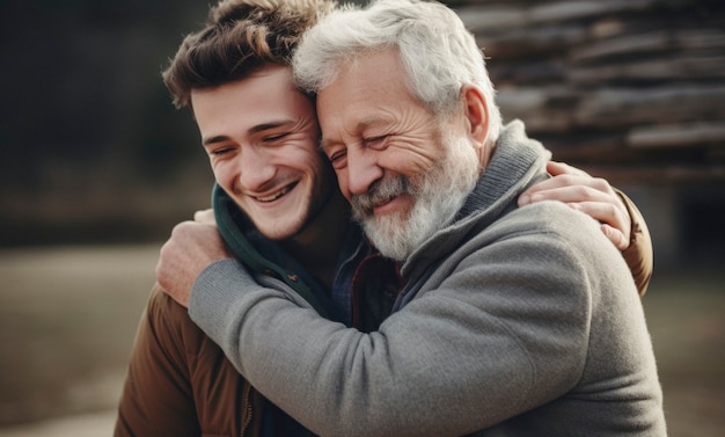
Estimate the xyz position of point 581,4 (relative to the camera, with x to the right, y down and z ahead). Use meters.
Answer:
(1.48, -1.44, 5.00)

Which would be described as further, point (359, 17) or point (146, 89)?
point (146, 89)

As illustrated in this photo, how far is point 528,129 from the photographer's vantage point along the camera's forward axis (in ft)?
17.7

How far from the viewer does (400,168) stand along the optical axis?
7.10ft

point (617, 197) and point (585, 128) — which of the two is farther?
point (585, 128)

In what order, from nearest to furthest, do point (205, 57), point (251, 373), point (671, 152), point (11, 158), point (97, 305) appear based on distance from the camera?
1. point (251, 373)
2. point (205, 57)
3. point (671, 152)
4. point (97, 305)
5. point (11, 158)

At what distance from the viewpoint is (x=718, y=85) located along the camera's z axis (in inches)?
187

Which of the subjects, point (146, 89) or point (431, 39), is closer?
point (431, 39)

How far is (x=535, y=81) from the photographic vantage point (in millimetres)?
5277

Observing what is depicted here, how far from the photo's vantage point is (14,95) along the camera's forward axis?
16.5m

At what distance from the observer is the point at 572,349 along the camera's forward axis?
168 centimetres

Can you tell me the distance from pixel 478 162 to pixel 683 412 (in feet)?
12.2

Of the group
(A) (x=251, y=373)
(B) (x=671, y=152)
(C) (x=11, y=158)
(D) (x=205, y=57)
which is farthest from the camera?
(C) (x=11, y=158)

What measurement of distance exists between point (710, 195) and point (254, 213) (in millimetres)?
9474

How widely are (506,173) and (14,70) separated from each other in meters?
16.9

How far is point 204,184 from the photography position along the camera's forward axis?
17719mm

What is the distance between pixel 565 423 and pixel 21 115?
17105mm

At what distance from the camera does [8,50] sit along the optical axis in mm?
16406

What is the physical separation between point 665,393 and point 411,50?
4.25 m

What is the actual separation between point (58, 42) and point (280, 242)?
1639 cm

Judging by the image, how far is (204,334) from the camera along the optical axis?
7.47ft

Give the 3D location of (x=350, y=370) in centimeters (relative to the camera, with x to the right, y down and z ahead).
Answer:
(-3, 35, 172)

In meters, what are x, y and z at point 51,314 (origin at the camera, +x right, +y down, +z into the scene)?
(-3.86, 1.19, 9.21)
